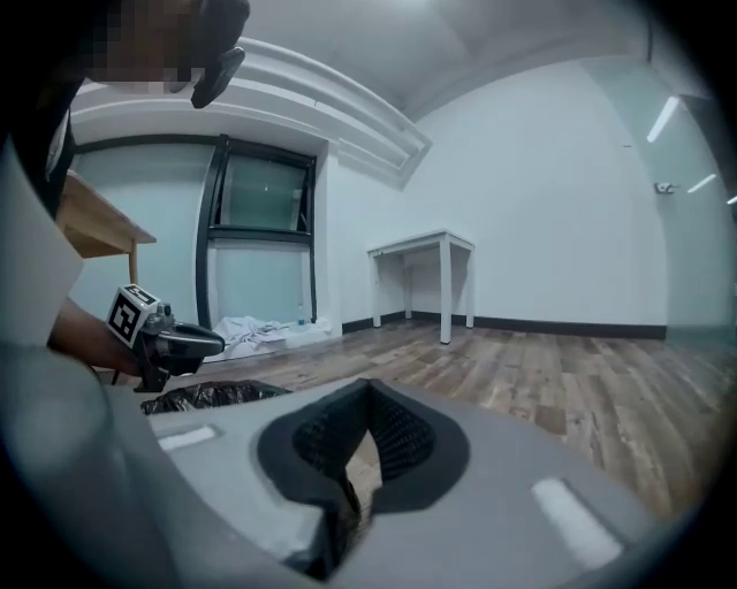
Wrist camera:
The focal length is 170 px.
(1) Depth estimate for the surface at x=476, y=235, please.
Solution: About 1436mm.
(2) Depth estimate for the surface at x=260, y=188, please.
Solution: About 1408mm.
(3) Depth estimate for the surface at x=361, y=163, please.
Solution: About 1670mm.
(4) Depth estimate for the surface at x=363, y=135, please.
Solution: About 1512mm.
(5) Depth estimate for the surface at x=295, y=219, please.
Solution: About 1704mm.
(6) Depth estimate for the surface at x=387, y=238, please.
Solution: About 1900mm.
